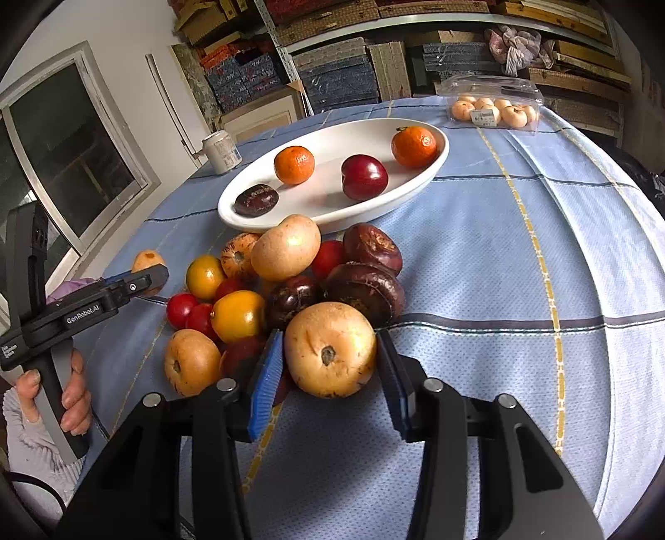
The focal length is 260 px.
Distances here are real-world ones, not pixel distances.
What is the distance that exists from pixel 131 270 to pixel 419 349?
247 millimetres

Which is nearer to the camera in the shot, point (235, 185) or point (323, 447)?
point (323, 447)

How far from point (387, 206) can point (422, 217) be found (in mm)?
43

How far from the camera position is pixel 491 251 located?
0.15 m

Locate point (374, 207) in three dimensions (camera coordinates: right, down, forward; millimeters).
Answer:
(30, -44, 163)

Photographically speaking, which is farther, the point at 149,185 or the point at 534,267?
the point at 149,185

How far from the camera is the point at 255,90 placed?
123.7 cm

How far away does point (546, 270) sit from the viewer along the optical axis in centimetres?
12.3

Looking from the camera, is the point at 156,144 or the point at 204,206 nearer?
the point at 204,206

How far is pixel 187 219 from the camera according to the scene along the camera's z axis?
1.229ft

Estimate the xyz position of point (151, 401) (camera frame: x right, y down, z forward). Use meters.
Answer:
(-0.059, 0.042, 0.062)

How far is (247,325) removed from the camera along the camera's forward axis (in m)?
0.14

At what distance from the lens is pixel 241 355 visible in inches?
4.66

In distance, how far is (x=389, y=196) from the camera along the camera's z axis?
0.533 feet

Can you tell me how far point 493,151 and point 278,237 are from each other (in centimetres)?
27.8

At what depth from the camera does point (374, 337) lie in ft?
0.36

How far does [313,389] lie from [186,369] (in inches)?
3.13

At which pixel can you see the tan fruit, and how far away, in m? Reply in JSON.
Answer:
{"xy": [331, 349], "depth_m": 0.105}
